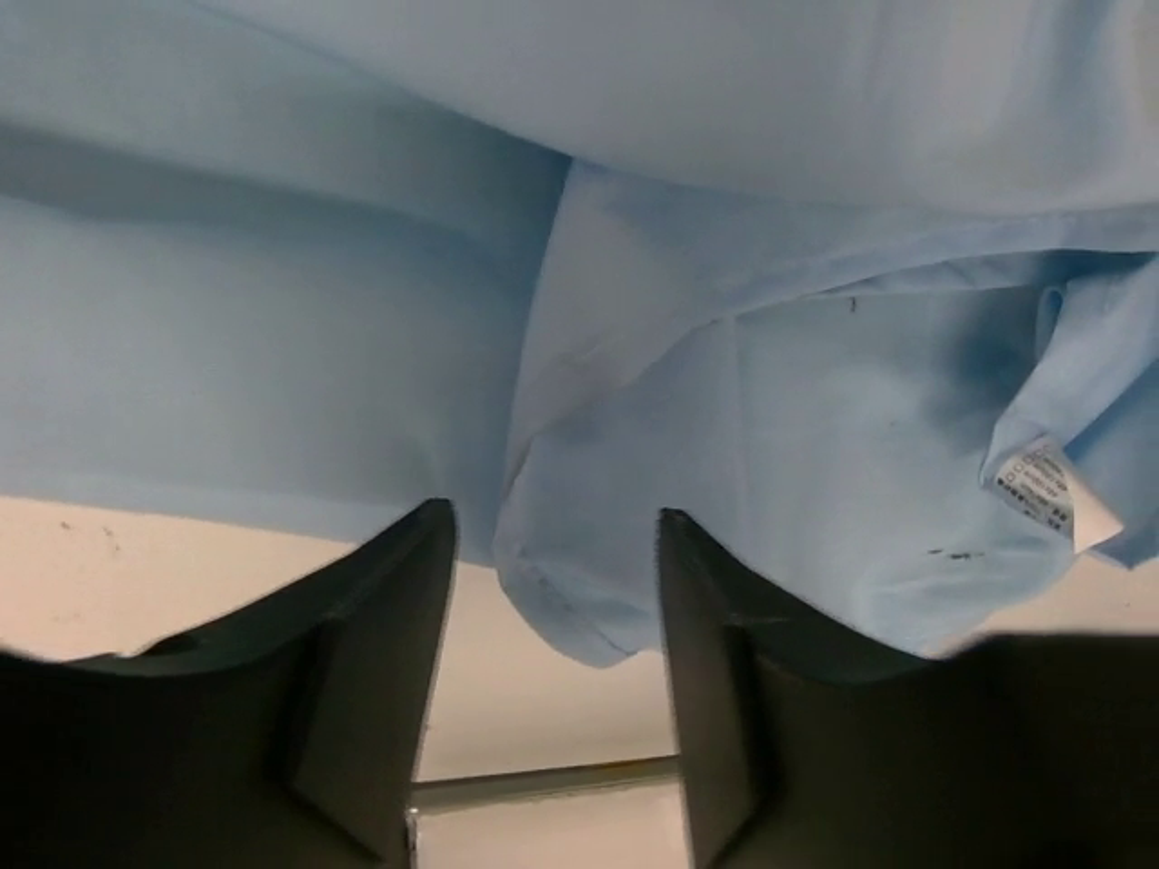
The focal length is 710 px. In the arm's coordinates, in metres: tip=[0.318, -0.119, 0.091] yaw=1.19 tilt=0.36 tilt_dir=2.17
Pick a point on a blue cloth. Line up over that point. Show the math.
Blue cloth: pixel (312, 303)
Going straight down, the gripper lands at: (545, 499)
Gap right in the picture ≈ -0.052 m
Gap up in the picture ≈ 0.022 m
Picture right, in the arm's axes = (cos(yaw), sin(yaw)) = (cos(1.19), sin(1.19)) = (0.372, 0.928)
Picture up, in the arm's axes = (-sin(yaw), cos(yaw)) = (-0.928, 0.372)
Move = gap right × picture right + gap up × picture up = -0.052 × (0.372, 0.928) + 0.022 × (-0.928, 0.372) = (-0.040, -0.040) m
New position = tip + move = (0.318, -0.119) + (-0.040, -0.040) = (0.278, -0.159) m
Length of the move = √((-0.040)² + (-0.040)²) = 0.057 m
Lined up to begin with (within 0.02 m)? 0.057 ≥ 0.02, so no
